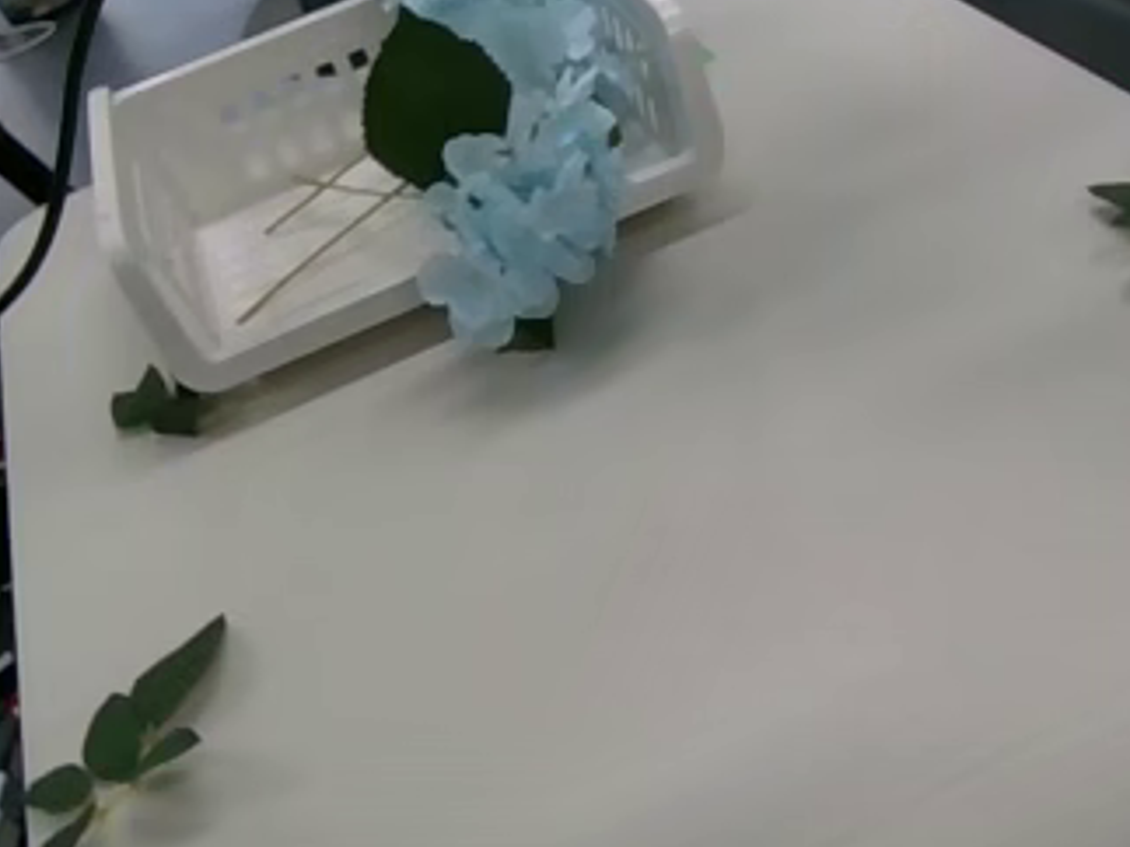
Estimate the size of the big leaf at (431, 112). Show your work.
True size ≈ 8.3 cm
Edge pixels: (399, 178), (467, 43)
Size in the image = √((467 − 399)² + (178 − 43)²) = 151 px
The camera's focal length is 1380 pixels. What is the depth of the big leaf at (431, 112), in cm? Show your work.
Depth = focal length × true size ÷ size in the image = 1380 × 8.3 ÷ 151 = 75.9 cm
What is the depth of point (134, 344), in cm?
93.5
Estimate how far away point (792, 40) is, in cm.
102.3
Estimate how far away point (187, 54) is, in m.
3.461
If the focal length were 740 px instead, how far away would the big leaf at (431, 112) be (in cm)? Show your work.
Depth = focal length × true size ÷ size in the image = 740 × 8.3 ÷ 151 = 40.7 cm
